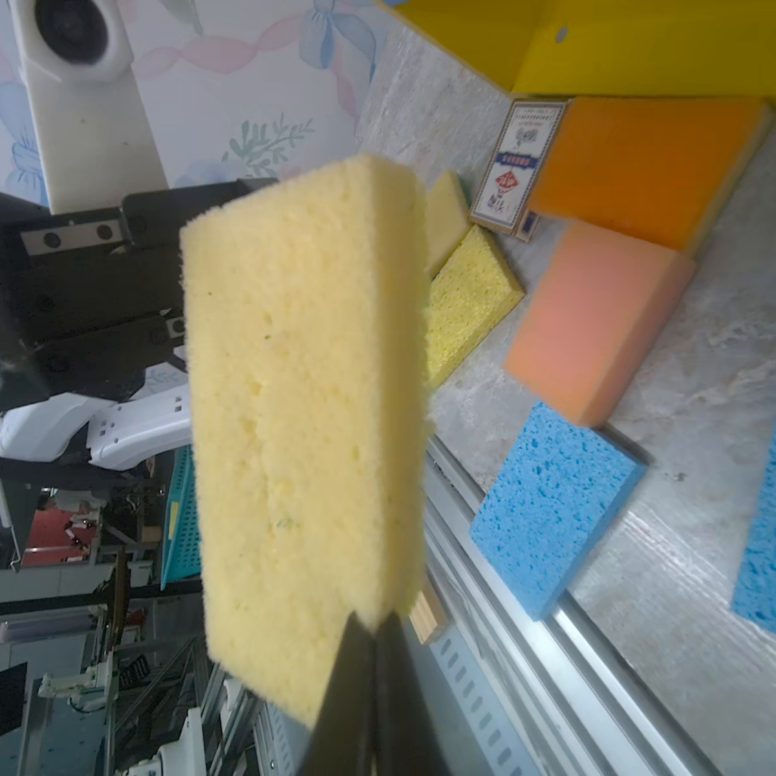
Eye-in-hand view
Operator: If a spotlight sweeping sideways lit the orange sponge at pixel (x=615, y=281) first and then the dull yellow sponge at pixel (x=447, y=222), which way was it moving, right or left?
Robot: Left.
Operator: If this photo were flipped horizontally, which side would the orange sponge at pixel (x=615, y=281) be on, left or right?
Robot: Left.
Operator: Which way does the pale yellow sponge at pixel (x=304, y=281) slide in the picture if it's pulled toward the dull yellow sponge at pixel (x=447, y=222), left or right?
Robot: Right.
Operator: Towing the orange sponge at pixel (x=615, y=281) and the dull yellow sponge at pixel (x=447, y=222) away from the lens together, is the dull yellow sponge at pixel (x=447, y=222) the trailing one?
Robot: No.
Operator: If both were the same real size, which would look bigger in the photo: the dull yellow sponge at pixel (x=447, y=222) or the orange sponge at pixel (x=615, y=281)?
Robot: The orange sponge.
